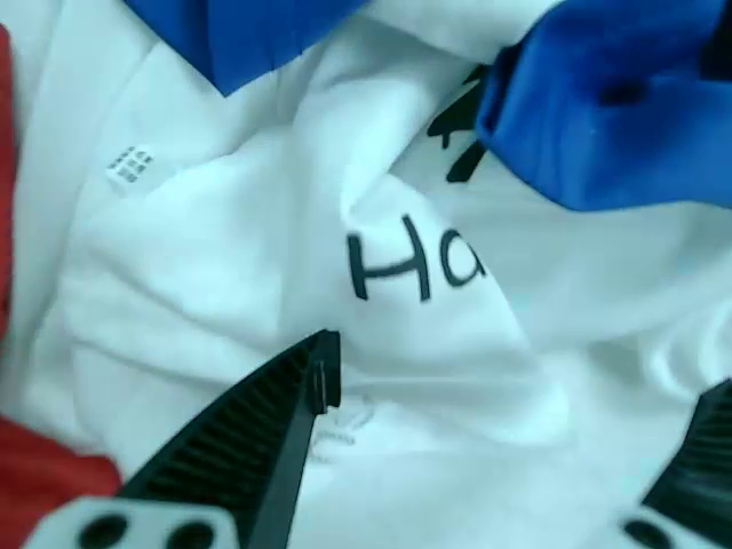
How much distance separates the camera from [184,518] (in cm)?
7.3

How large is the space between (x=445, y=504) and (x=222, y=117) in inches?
5.85

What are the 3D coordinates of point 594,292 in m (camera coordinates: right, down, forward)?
(0.070, 0.005, 0.158)

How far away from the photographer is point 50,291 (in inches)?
7.11

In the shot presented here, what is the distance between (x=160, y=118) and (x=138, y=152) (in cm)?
1.3

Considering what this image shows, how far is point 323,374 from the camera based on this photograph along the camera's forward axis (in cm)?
12.1

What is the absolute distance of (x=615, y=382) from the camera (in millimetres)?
164

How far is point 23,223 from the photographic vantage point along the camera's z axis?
17.3 centimetres

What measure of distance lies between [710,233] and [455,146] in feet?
0.253

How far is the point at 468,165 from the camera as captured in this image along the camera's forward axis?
0.508 feet

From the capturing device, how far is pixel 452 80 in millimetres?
151

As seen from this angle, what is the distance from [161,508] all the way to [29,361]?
145 millimetres

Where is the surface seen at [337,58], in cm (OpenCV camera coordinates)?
(-0.8, -6.3, 15.1)

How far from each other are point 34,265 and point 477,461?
164 mm

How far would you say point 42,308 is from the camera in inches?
7.19

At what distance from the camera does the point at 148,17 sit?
155 millimetres

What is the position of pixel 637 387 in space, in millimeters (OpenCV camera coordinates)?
(85, 35, 163)
